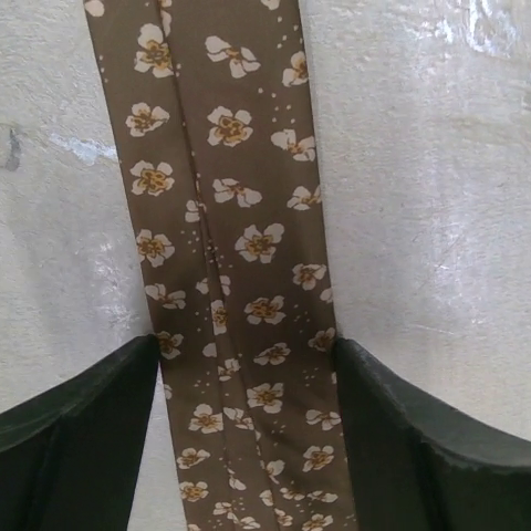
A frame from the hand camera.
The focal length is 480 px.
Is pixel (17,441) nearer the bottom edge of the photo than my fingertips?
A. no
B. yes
B
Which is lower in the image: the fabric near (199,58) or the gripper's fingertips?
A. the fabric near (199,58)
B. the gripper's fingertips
B
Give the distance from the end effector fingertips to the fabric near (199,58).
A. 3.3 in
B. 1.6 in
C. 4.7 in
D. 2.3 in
A
